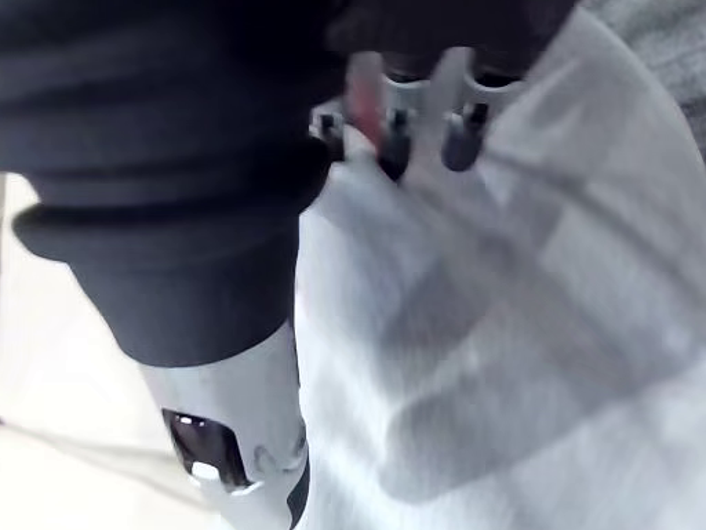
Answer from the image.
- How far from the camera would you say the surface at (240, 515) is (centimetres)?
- About 8.1 centimeters from the camera.
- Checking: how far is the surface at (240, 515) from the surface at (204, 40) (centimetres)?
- Straight line: 8.2 centimeters.
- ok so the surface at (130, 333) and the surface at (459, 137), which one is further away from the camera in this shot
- Farther: the surface at (459, 137)
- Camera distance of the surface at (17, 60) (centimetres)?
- Roughly 4.3 centimeters.
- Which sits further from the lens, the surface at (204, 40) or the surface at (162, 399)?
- I'd go with the surface at (162, 399).
